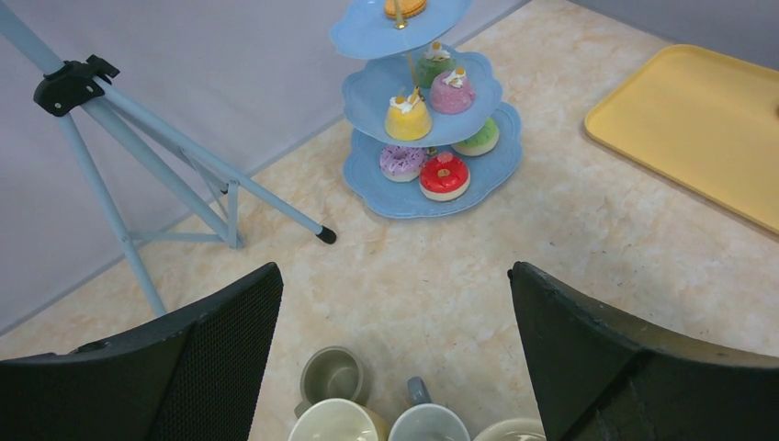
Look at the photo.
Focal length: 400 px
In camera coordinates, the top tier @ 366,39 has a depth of 42.8 cm.
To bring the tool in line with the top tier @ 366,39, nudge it left.
